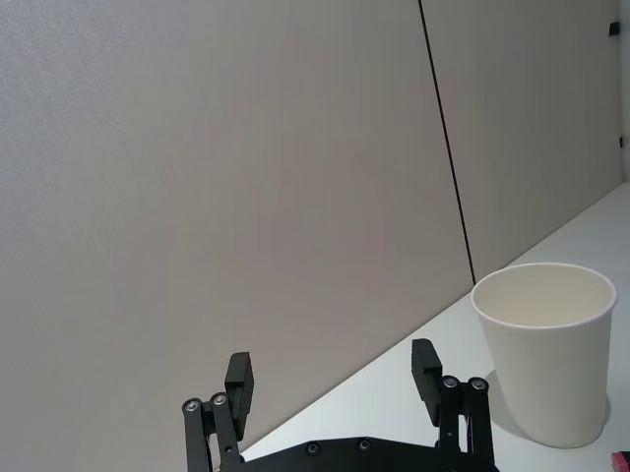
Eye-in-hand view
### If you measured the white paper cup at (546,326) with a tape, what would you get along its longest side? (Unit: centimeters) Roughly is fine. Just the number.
13

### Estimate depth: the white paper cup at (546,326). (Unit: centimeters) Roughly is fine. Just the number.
24

